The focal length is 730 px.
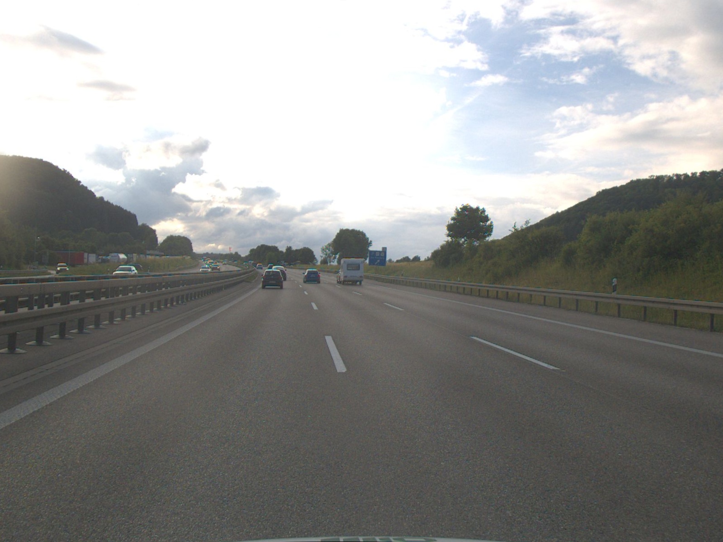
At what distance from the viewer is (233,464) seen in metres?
5.72

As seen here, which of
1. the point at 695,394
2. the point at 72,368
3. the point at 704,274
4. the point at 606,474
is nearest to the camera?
the point at 606,474

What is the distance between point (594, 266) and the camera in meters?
43.7

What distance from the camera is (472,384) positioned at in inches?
396

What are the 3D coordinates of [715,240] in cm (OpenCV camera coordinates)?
(1561, -126, 3270)

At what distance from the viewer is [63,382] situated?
960 centimetres

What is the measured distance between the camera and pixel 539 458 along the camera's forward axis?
602 cm

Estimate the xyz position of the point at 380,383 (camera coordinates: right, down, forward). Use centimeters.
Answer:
(26, 145, 990)

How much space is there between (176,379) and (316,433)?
3.78m

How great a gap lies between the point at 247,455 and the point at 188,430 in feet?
3.77

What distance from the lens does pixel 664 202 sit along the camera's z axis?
123 feet

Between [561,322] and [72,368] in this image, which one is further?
[561,322]

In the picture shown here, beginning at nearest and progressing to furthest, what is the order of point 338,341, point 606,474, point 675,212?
point 606,474 < point 338,341 < point 675,212

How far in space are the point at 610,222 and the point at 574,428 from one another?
40.4 metres

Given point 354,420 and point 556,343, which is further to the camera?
point 556,343

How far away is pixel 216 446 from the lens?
6.28 m

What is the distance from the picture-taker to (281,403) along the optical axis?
8.30 m

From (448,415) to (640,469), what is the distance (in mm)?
2356

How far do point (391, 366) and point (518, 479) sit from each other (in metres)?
6.18

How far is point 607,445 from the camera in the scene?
6.47 meters

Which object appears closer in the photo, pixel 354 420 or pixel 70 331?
pixel 354 420

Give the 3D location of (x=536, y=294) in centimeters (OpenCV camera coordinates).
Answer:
(960, 124, 4051)

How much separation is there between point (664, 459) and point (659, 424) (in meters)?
1.50
